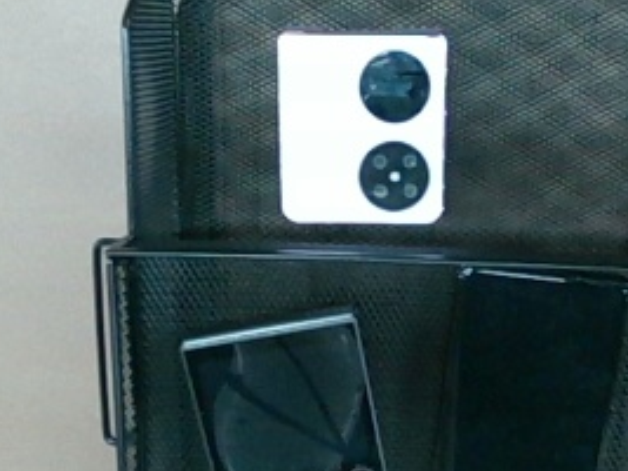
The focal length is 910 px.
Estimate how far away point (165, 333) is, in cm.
38.3
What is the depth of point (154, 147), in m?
0.39
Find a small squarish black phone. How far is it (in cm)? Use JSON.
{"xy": [283, 413], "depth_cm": 37.7}
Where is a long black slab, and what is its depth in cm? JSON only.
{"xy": [528, 439], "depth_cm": 39.6}
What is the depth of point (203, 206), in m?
0.49
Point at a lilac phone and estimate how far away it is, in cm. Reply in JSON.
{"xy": [363, 128], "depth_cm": 40.6}
